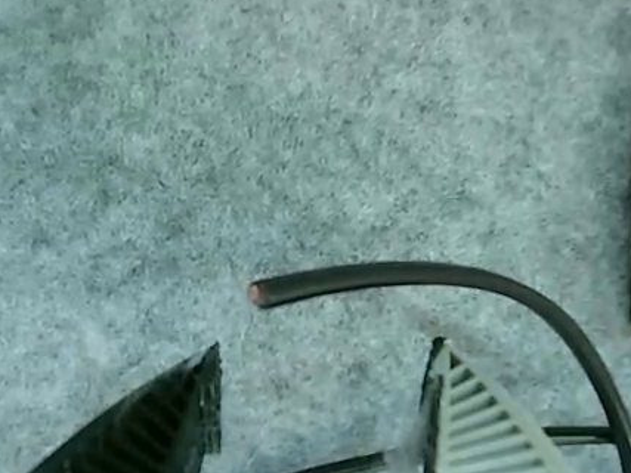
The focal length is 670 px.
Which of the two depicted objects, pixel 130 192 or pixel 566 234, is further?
pixel 566 234

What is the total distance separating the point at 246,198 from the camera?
5.41 inches

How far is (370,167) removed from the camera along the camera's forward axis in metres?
0.143

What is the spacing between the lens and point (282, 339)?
140 mm

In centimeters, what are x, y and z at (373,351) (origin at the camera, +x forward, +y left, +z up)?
(14.5, -1.2, -2.5)

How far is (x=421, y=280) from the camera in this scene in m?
0.104

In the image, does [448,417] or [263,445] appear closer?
[448,417]

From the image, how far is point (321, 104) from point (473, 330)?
59 mm

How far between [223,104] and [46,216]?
0.138 ft

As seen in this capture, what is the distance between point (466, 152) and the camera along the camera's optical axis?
0.484ft

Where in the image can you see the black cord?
(449, 275)

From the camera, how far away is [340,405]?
14.3cm

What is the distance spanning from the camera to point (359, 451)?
14.5 centimetres

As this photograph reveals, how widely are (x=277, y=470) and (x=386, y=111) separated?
8.0 centimetres

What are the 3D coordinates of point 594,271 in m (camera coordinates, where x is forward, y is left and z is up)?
(0.155, -0.062, -0.008)

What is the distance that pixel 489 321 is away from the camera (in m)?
0.150

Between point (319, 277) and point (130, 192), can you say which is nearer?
point (319, 277)

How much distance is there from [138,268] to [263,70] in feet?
0.157
